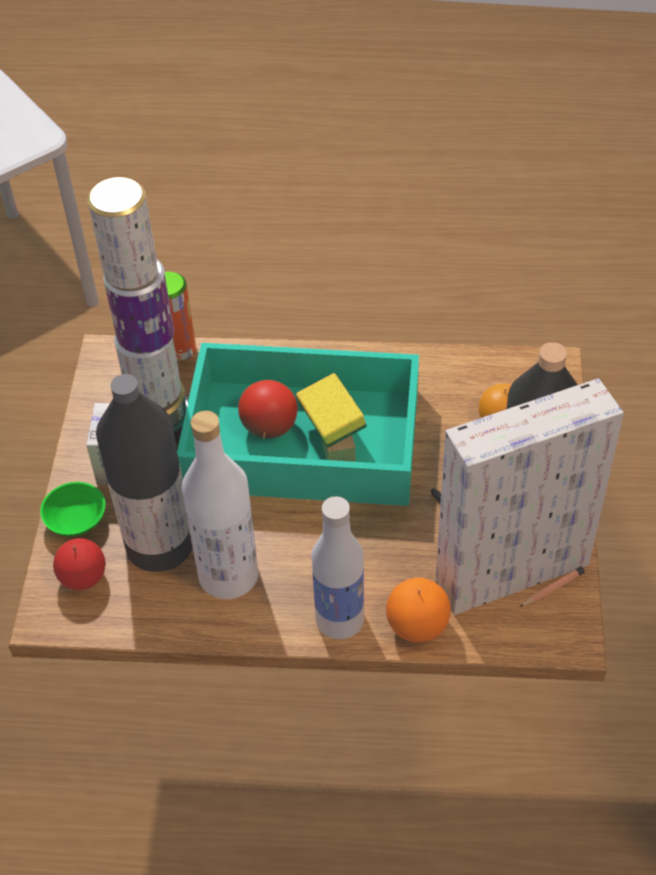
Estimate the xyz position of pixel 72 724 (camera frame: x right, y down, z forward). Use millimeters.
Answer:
(-454, 508, 2339)

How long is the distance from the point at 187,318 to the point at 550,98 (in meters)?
1.899

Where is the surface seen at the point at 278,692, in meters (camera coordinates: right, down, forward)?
(-0.090, 0.458, 2.367)

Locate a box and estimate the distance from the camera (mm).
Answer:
(524, 494), 1471 mm

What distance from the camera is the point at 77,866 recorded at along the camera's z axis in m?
2.176

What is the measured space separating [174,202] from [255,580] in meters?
1.745

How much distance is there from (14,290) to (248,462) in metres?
1.526

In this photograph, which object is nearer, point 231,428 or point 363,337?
point 231,428

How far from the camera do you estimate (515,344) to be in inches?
113.48

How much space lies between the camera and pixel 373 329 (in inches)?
115.06

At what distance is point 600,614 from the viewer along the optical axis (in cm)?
161.4

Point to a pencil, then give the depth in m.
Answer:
[554,585], 1.631 m

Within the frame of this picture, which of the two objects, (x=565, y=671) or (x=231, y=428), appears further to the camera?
(x=231, y=428)

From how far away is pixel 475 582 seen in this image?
1577 mm

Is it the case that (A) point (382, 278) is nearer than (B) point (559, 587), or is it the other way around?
(B) point (559, 587)

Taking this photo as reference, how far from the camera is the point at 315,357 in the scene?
5.912 ft

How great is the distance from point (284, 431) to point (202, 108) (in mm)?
1890

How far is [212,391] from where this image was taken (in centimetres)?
185.4

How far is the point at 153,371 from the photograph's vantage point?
5.528 feet
